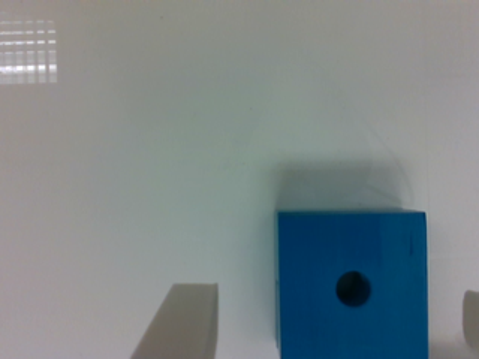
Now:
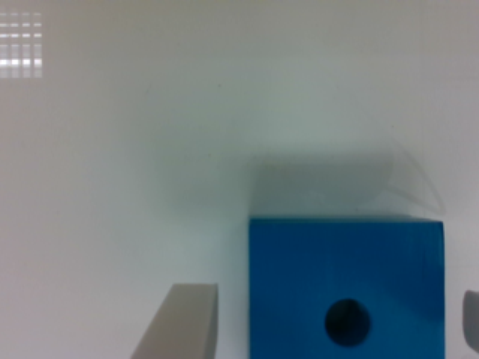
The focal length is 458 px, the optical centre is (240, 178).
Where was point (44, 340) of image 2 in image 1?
[119, 308]
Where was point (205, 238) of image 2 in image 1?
[242, 228]
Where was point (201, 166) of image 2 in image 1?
[237, 172]
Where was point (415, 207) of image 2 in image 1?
[406, 201]
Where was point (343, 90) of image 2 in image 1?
[348, 110]
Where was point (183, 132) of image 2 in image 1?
[223, 145]
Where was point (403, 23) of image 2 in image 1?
[394, 56]
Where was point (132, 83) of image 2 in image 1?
[183, 108]
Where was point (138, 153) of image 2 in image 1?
[188, 162]
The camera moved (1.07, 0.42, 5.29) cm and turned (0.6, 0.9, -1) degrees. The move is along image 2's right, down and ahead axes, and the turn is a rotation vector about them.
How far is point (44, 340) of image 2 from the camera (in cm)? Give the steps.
Same point in image 1: (119, 308)
Lens distortion: small
Corrected for the turn = (119, 308) rotated by (-0.6, -0.9, 1) degrees = (109, 312)
Shift in x = 109 − 44 = 65 px
Pixels from centre = 109 − 240 = -131 px
Depth = (focal length × move right − pixels from centre × move ahead) / shift = (458 × 1.07 − (-131) × 5.29) / 65 = (490.06 − (-692.99)) / 65 = 1183.05 / 65 = 18.2 cm
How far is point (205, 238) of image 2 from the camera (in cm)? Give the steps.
Same point in image 1: (242, 228)
Lens distortion: small
Corrected for the turn = (242, 228) rotated by (-0.6, -0.9, 1) degrees = (234, 233)
Shift in x = 234 − 205 = 29 px
Pixels from centre = 234 − 240 = -6 px
Depth = (focal length × move right − pixels from centre × move ahead) / shift = (458 × 1.07 − (-6) × 5.29) / 29 = (490.06 − (-31.74)) / 29 = 521.8 / 29 = 18.0 cm
